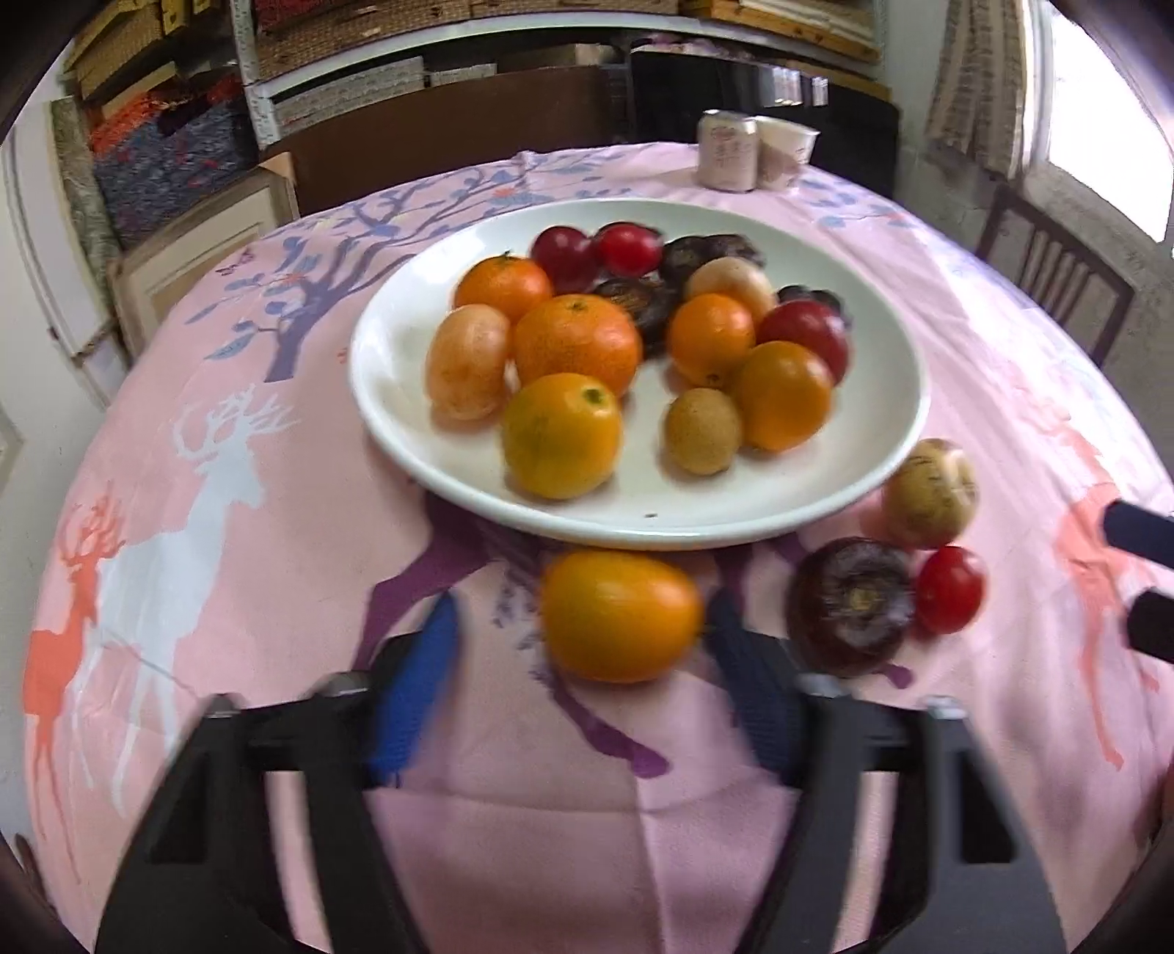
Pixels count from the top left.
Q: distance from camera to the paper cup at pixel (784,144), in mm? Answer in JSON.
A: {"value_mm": 339}
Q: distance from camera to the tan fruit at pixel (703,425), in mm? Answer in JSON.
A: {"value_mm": 136}
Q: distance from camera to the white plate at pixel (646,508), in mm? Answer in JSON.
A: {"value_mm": 141}
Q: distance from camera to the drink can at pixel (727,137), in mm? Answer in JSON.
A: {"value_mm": 339}
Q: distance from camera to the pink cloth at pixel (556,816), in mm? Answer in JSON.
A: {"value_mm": 94}
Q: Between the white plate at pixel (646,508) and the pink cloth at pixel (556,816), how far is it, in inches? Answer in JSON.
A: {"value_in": 3.8}
